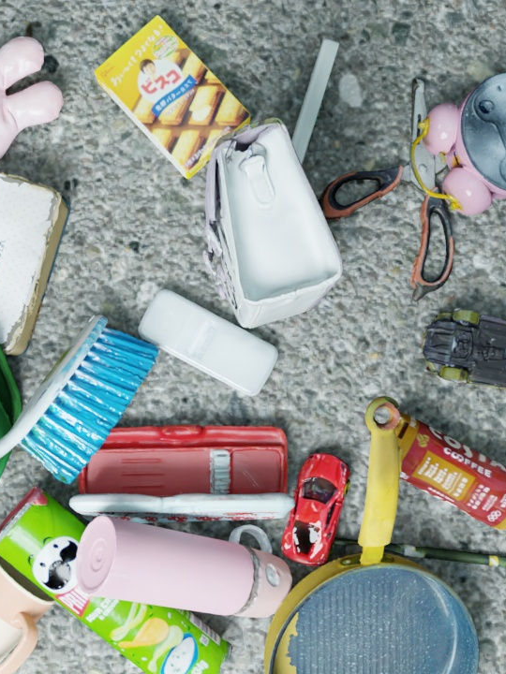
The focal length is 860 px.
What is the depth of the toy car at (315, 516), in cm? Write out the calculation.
Endpoints: (330, 454), (301, 563)
True size ≈ 10.8 cm
Size in the image = √((330 − 301)² + (563 − 454)²) = 113 px
Depth = focal length × true size / size in the image = 860 × 10.8 / 113 = 82.2 cm
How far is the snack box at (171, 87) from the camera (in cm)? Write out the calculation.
Endpoints: (111, 55), (208, 161)
True size ≈ 14.3 cm
Size in the image = √((208 − 111)² + (161 − 55)²) = 144 px
Depth = focal length × true size / size in the image = 860 × 14.3 / 144 = 85.4 cm
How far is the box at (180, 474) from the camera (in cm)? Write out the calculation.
Endpoints: (78, 477), (288, 472)
True size ≈ 19.3 cm
Size in the image = √((288 − 78)² + (477 − 472)²) = 210 px
Depth = focal length × true size / size in the image = 860 × 19.3 / 210 = 79.0 cm
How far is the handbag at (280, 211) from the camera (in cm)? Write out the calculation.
Endpoints: (222, 137), (299, 313)
True size ≈ 17.0 cm
Size in the image = √((299 − 222)² + (313 − 137)²) = 192 px
Depth = focal length × true size / size in the image = 860 × 17.0 / 192 = 76.1 cm
